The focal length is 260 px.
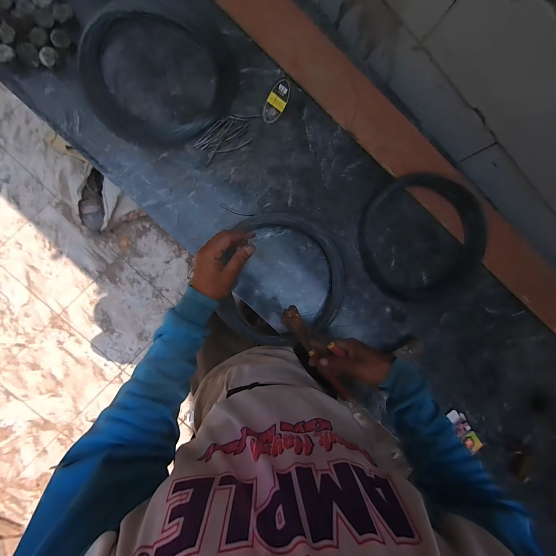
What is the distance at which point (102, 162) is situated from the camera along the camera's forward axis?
550mm

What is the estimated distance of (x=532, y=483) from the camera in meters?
0.682

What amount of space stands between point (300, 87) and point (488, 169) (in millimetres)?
547

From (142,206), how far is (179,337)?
335 millimetres

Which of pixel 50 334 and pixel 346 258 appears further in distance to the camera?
pixel 50 334

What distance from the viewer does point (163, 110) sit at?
565 mm

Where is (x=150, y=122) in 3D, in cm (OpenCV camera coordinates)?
(-27.5, -33.7, 56.2)

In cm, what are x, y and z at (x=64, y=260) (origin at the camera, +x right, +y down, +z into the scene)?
(-100.2, -8.1, 122.4)

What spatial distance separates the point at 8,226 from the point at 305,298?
1441 mm

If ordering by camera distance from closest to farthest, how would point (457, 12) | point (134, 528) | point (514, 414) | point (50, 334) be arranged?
point (134, 528), point (457, 12), point (514, 414), point (50, 334)

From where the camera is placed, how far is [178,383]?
0.380 m

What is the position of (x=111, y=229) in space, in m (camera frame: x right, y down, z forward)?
(-0.816, -0.239, 1.279)

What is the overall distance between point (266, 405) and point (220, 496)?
5.43 inches

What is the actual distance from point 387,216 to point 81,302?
1.373 meters

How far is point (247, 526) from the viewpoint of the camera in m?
0.199

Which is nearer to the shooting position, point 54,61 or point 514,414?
point 54,61

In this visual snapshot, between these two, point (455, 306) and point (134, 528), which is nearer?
point (134, 528)

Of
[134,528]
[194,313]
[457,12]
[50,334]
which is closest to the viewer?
[134,528]

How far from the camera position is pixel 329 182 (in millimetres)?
609

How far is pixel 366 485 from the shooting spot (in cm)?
24.1

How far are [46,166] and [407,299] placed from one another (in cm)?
161.0

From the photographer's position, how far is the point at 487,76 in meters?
0.557

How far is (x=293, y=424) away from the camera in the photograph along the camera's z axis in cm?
32.0
